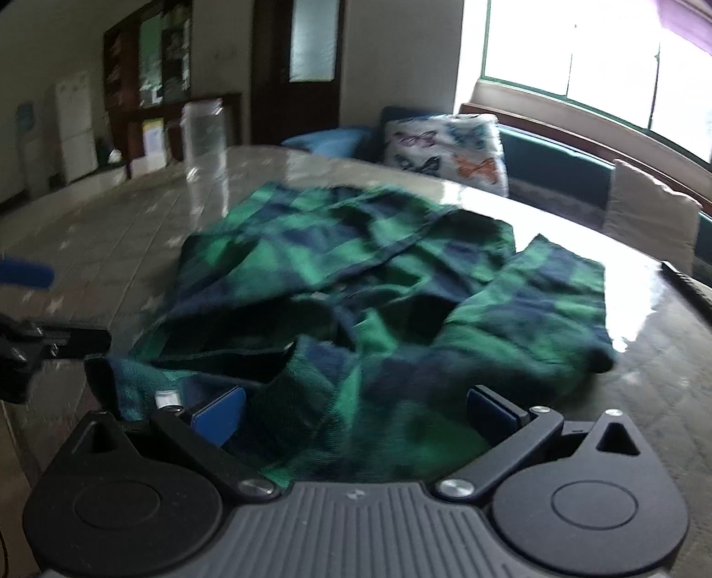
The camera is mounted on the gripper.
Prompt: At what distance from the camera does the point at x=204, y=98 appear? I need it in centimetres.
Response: 223.0 cm or so.

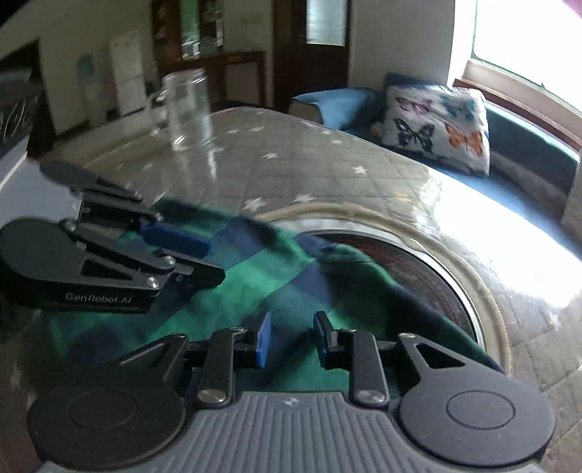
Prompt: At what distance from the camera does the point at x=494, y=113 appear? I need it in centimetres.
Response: 109.6 cm or so.

